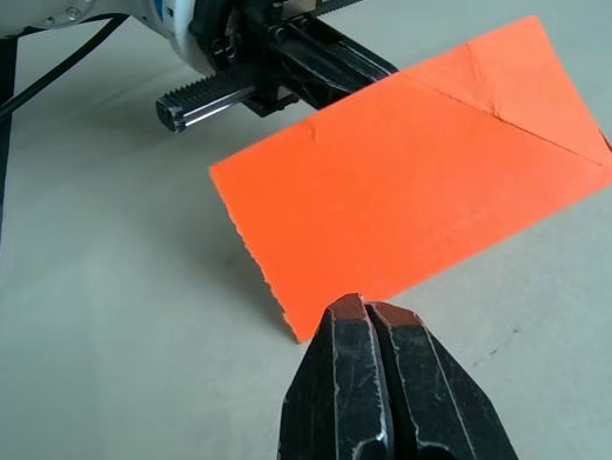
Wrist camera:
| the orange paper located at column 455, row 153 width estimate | 7.0 cm |
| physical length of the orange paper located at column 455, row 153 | 13.6 cm |
